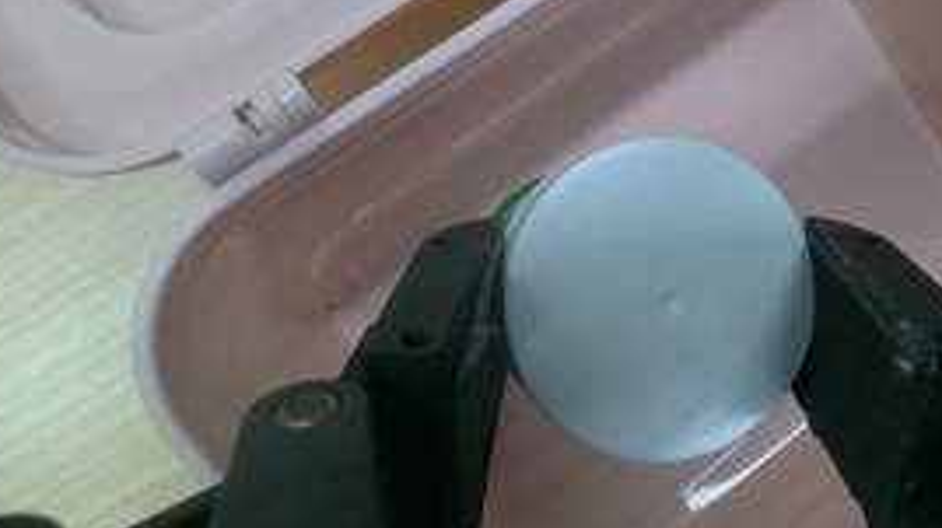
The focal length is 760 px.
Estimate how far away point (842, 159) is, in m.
0.265
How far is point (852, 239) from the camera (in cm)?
9.6
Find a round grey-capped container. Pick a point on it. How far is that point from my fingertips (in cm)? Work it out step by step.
Where the fingertips would meet: at (643, 281), depth ≈ 11.4 cm
Round grey-capped container: at (660, 319), depth ≈ 9.3 cm
Ahead = object depth - fingertip depth = 9.3 - 11.4 = -2.1 cm
Right of the fingertips ≈ 0.0 cm
Down from the fingertips ≈ 0.3 cm
Total distance = √(ahead² + right² + down²) = √((-2.1)² + 0.0² + 0.3²) = 2.1 cm
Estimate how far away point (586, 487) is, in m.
0.249
